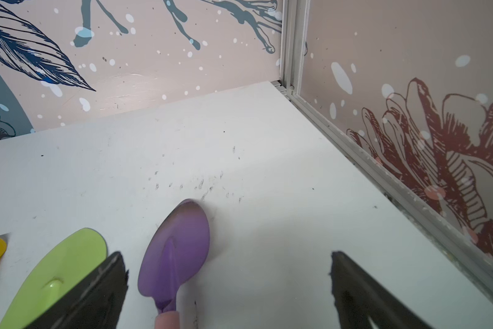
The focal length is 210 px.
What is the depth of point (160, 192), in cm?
26.4
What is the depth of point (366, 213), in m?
0.224
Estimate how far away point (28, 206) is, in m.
0.261
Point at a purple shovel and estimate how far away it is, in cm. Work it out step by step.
Location: (176, 253)
Endpoints: (145, 254), (195, 273)
Span in pixels = sqrt((195 - 145)**2 + (273 - 254)**2) = 53 px
True span ~ 4.9 cm
Depth = focal length * true span / span in pixels = 210 * 4.9 / 53 = 19.4 cm
